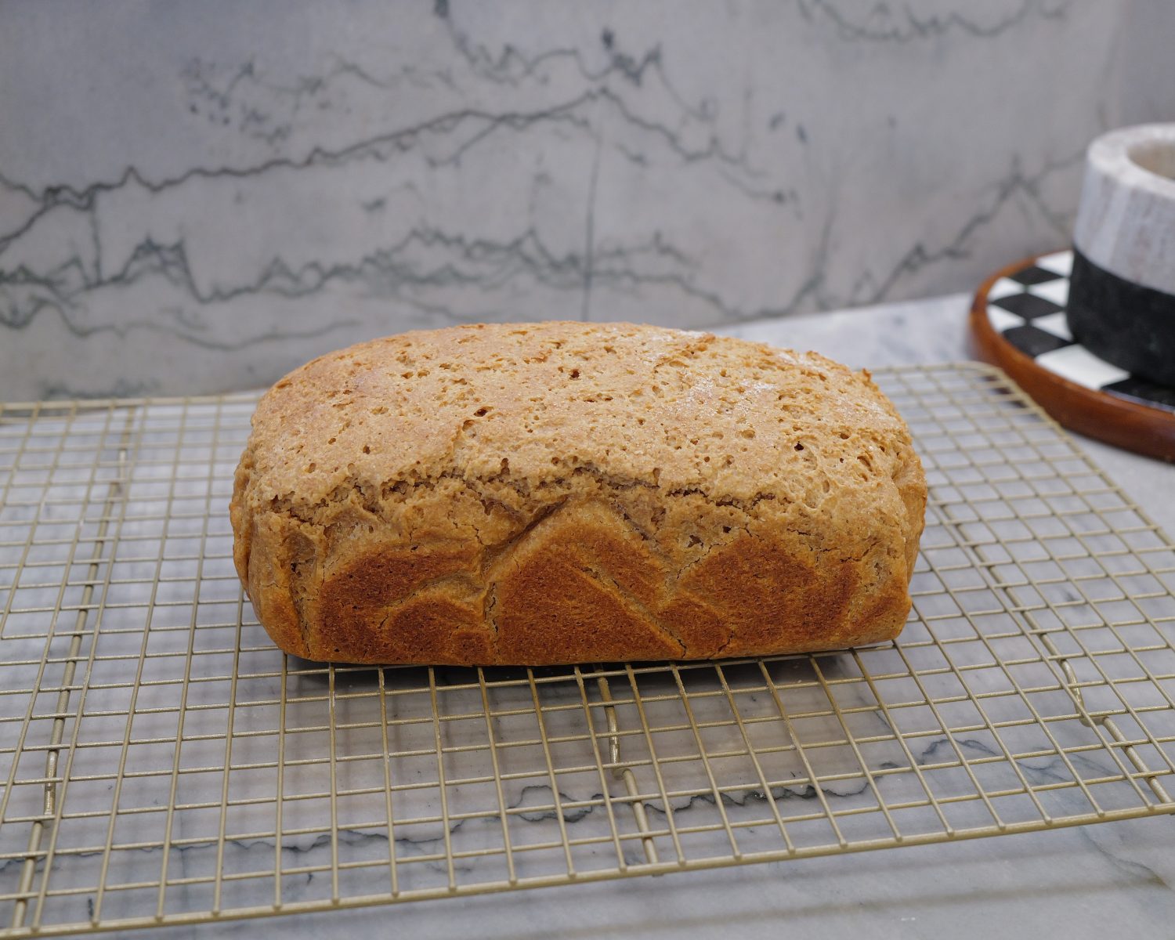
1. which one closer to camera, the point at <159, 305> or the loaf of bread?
the loaf of bread
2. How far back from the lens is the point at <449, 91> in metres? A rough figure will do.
0.69 meters
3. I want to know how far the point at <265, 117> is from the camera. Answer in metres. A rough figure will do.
0.67 meters
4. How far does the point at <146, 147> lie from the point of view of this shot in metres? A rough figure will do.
0.66 meters
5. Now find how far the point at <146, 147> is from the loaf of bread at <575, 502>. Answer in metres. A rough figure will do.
0.25 meters
